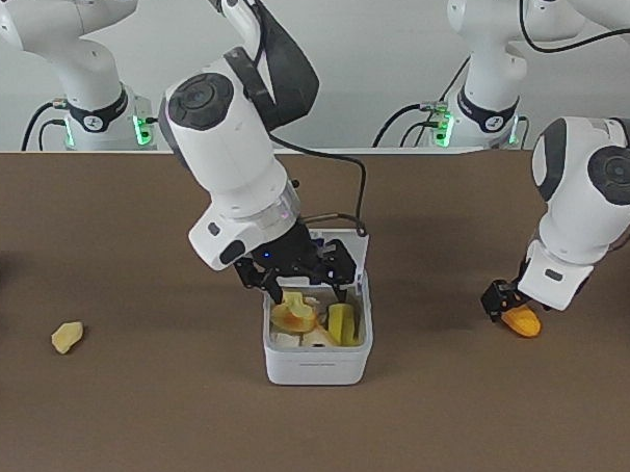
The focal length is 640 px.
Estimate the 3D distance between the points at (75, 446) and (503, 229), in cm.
78.9
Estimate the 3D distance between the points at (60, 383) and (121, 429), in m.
0.124
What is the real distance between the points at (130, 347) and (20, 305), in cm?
20.1
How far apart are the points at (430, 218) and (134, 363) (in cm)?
57.3
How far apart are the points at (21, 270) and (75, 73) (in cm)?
39.0
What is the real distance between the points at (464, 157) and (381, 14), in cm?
66.4
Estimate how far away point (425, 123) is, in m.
1.456
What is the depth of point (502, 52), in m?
1.185
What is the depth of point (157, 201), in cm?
116.7
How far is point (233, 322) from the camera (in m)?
1.017
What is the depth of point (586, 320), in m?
1.029
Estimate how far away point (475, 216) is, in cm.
116.3
